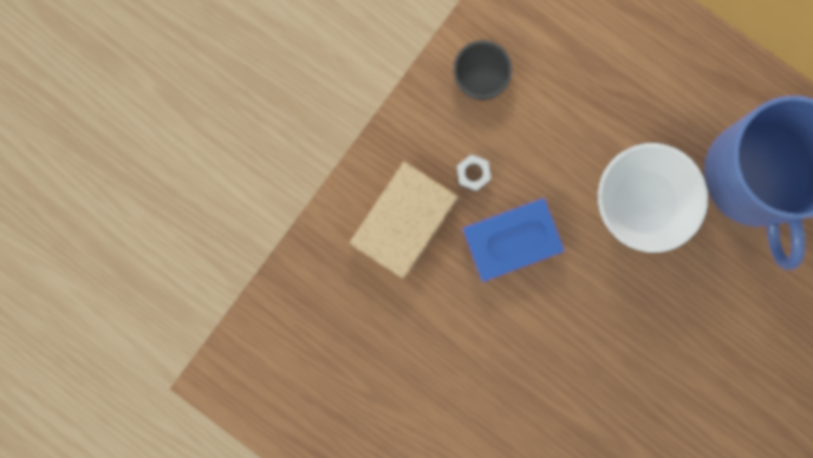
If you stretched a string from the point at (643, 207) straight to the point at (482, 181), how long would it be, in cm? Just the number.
14
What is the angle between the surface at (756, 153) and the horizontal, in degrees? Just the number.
0
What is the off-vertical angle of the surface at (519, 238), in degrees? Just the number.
89
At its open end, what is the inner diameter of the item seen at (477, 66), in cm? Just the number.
4
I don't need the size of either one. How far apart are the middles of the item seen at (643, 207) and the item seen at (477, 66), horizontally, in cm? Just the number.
18
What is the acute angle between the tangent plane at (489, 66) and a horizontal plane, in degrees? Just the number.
0
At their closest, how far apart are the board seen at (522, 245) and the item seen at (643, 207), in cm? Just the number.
4
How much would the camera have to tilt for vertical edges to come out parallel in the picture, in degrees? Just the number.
83
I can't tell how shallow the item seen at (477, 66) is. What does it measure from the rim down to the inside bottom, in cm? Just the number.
2
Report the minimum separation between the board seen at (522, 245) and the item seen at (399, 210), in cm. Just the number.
2
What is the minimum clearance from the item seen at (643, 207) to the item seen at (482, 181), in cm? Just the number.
9
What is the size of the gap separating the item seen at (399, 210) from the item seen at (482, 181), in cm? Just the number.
1
